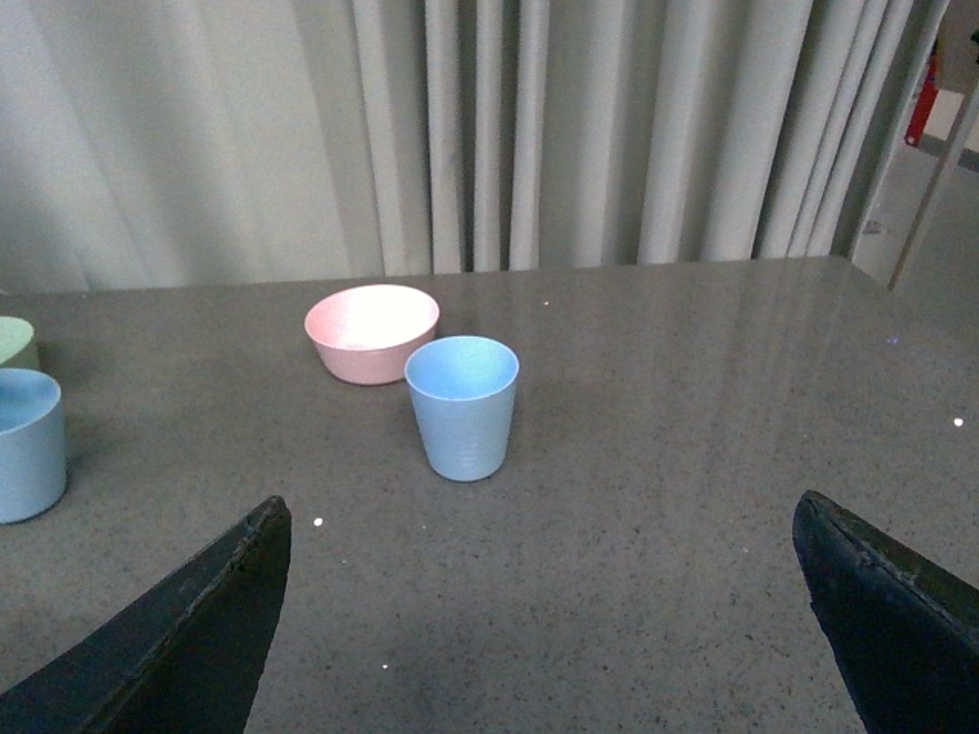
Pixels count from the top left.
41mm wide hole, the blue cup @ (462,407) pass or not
No.
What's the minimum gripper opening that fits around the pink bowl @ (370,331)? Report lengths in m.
0.11
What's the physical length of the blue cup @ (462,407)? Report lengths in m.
0.10
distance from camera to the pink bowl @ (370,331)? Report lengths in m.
0.60
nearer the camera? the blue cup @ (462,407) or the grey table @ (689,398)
blue cup
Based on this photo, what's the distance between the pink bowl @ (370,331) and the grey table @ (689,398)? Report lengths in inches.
12
